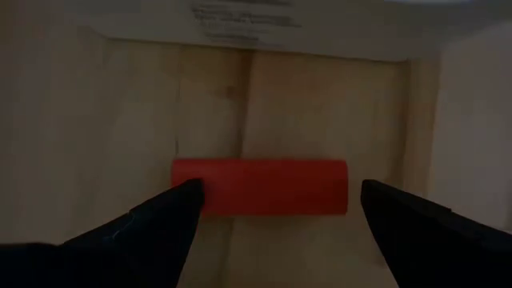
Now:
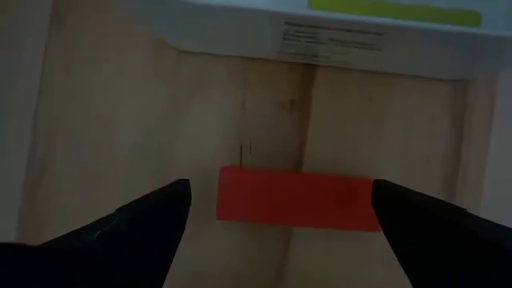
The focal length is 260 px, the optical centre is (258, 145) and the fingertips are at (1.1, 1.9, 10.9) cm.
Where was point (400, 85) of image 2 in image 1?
[343, 68]
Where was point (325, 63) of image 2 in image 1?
[258, 47]
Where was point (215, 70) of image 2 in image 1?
[146, 56]
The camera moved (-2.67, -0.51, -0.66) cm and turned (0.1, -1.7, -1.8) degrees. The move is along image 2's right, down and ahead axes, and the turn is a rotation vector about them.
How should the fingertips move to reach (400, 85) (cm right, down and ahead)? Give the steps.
Match in image 1: (343, 68)
Lens distortion: small
Without the rotation = (343, 68) rotated by (-0.1, 1.7, 1.8) degrees = (354, 71)
Disparity in x = 354 - 400 = -46 px
Pixels from centre = 354 - 258 = 96 px
Depth = (focal length * move right - pixels from centre * move ahead) / disparity = (260 * (-2.67) - 96 * (-0.66)) / (-46) = (-694.2 - (-63.36)) / (-46) = -630.84 / (-46) = 13.7 cm
Right of the camera = (x - centre x) * depth / focal length = (400 - 258) * 13.7 / 260 = 7.5 cm
Down from the camera = (y - centre y) * depth / focal length = (85 - 145) * 13.7 / 260 = -3.2 cm
Offset = (right, down, depth) - fingertips = (7.5, -3.2, 13.7) - (1.1, 1.9, 10.9) = (6.4, -5.1, 2.8) cm
Between the fingers? no
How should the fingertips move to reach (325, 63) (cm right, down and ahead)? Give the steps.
Match in image 1: (258, 47)
Lens distortion: small
Without the rotation = (258, 47) rotated by (-0.1, 1.7, 1.8) degrees = (269, 48)
Disparity in x = 269 - 325 = -56 px
Pixels from centre = 269 - 258 = 11 px
Depth = (focal length * move right - pixels from centre * move ahead) / disparity = (260 * (-2.67) - 11 * (-0.66)) / (-56) = (-694.2 - (-7.26)) / (-56) = -686.94 / (-56) = 12.3 cm
Right of the camera = (x - centre x) * depth / focal length = (325 - 258) * 12.3 / 260 = 3.2 cm
Down from the camera = (y - centre y) * depth / focal length = (63 - 145) * 12.3 / 260 = -3.9 cm
Offset = (right, down, depth) - fingertips = (3.2, -3.9, 12.3) - (1.1, 1.9, 10.9) = (2.1, -5.8, 1.4) cm
Between the fingers? no
